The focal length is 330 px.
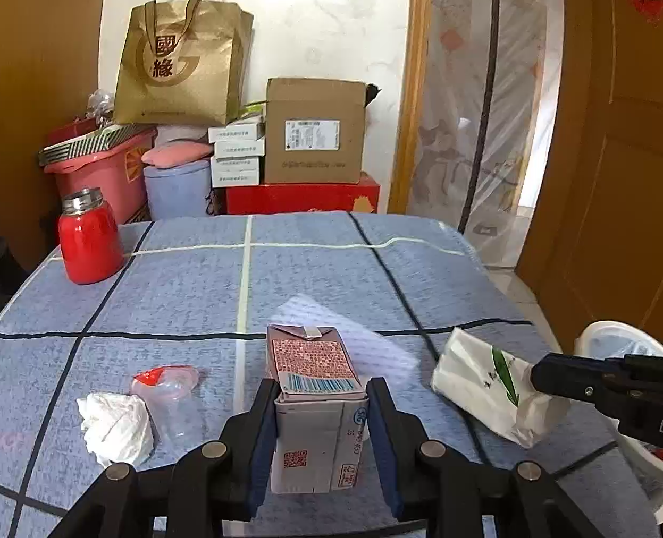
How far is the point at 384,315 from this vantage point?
29.7 cm

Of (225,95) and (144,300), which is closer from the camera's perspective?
(144,300)

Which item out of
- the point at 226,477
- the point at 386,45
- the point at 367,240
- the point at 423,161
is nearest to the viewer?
the point at 226,477

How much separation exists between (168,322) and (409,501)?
10.28 inches

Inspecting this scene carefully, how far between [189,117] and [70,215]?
0.467 meters

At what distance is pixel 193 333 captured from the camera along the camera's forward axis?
0.830 feet

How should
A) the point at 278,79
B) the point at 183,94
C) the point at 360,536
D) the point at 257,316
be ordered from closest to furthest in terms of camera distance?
the point at 360,536 < the point at 257,316 < the point at 183,94 < the point at 278,79

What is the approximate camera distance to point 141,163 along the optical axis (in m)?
0.730

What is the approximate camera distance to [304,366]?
12.6 cm

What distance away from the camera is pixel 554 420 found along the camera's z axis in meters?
0.145

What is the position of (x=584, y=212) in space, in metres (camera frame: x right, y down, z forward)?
(0.975, -0.249, 0.977)

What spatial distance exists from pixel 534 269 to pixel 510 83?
0.864 meters

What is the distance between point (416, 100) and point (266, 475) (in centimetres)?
99.5

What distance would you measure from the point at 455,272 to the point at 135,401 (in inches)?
13.77

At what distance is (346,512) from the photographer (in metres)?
0.138

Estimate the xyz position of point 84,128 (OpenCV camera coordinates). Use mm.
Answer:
(-584, -358, 565)

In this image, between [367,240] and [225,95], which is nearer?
[367,240]

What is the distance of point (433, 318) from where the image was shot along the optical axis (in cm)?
29.6

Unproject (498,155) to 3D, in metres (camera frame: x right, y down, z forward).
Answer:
(0.726, -0.512, 1.236)

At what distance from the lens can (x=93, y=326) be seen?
0.799 feet

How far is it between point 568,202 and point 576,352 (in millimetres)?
1173

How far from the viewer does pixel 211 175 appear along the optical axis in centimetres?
74.3
